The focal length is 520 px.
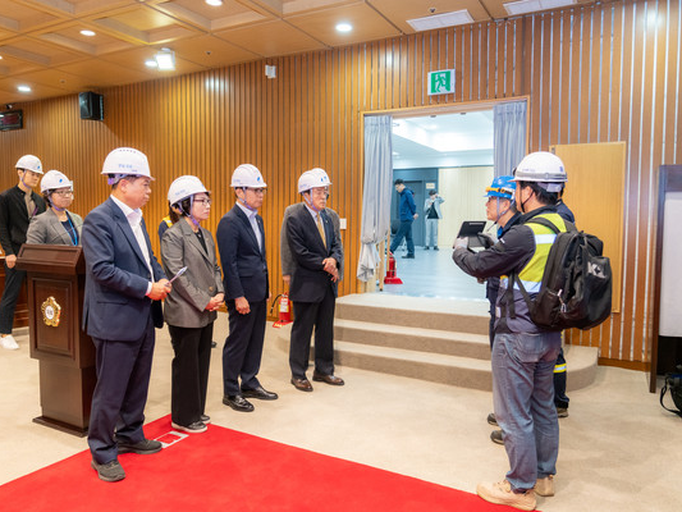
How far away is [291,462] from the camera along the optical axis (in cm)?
307

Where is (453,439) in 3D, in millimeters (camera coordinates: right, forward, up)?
(751, 3484, -1226)

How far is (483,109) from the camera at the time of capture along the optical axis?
20.4ft

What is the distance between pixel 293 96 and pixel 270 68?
20.3 inches

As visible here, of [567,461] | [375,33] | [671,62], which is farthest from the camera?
[375,33]

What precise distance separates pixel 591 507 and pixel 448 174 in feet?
48.2

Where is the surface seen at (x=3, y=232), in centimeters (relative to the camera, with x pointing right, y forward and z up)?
(-375, 567, 26)

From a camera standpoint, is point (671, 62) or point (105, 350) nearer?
point (105, 350)

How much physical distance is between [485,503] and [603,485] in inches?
29.4

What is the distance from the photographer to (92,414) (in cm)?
288

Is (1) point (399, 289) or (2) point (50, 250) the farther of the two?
(1) point (399, 289)

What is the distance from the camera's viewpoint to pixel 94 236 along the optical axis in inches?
108

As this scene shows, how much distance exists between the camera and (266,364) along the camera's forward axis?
523 centimetres

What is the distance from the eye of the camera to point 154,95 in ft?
27.8

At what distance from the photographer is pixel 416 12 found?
224 inches

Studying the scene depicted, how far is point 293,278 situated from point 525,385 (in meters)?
2.32

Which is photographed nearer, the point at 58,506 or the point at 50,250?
the point at 58,506

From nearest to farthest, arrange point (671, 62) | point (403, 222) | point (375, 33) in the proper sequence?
point (671, 62) < point (375, 33) < point (403, 222)

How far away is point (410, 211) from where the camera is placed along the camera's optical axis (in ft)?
34.3

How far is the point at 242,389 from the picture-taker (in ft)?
13.7

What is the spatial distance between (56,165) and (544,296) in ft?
32.1

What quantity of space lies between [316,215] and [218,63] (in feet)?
14.0

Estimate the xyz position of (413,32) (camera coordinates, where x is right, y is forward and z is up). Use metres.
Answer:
(0.88, 6.32, 2.71)
